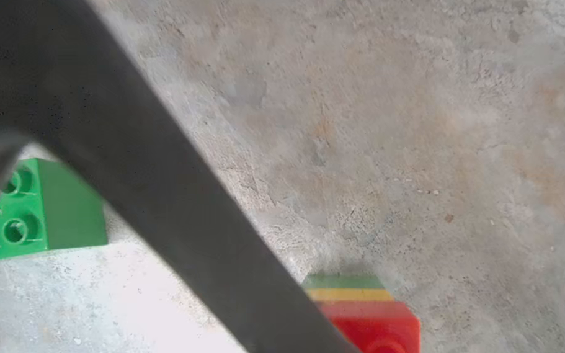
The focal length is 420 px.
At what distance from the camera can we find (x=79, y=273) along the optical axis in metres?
0.20

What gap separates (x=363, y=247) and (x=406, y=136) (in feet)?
0.17

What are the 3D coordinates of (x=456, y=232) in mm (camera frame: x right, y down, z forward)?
(78, 24, 177)

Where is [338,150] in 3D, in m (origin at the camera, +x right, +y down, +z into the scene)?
(0.026, -0.010, 0.188)

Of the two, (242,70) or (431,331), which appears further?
(242,70)

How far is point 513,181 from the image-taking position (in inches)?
6.89

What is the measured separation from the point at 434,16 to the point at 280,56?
2.88 inches

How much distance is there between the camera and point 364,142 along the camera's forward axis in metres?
0.19

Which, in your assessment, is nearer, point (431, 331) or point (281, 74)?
point (431, 331)

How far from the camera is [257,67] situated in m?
0.20

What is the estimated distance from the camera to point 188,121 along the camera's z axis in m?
0.20

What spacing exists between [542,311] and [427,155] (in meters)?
0.08

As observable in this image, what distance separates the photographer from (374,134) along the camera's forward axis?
0.611 feet

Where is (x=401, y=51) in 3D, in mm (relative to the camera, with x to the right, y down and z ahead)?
(55, -53, 188)

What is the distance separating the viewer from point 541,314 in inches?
6.61

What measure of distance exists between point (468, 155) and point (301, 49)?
0.09m

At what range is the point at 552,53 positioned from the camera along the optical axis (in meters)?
0.18

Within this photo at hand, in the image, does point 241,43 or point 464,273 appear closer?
point 464,273

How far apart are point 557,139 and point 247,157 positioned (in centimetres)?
14.0

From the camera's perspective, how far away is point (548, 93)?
17.7 centimetres
